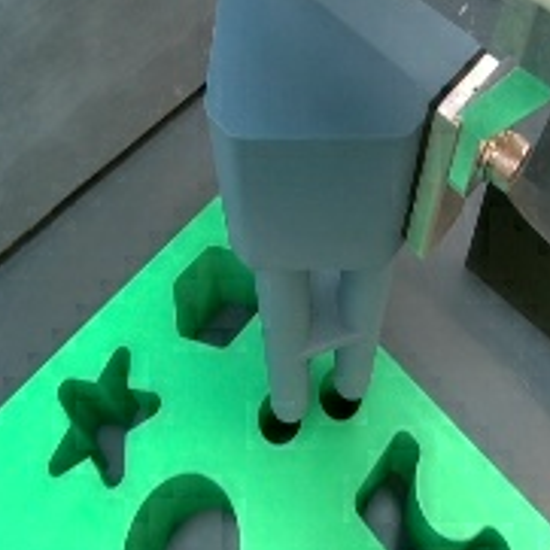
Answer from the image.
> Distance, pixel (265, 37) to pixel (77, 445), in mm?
Roughly 201 millimeters.
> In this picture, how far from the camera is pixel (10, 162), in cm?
Roughly 35.4 centimeters.
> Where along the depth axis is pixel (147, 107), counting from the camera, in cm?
Roughly 40.4 centimeters.
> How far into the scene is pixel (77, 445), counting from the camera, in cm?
Roughly 25.6 centimeters.
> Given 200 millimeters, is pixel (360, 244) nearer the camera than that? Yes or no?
Yes.
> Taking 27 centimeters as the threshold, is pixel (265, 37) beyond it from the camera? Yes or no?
No.
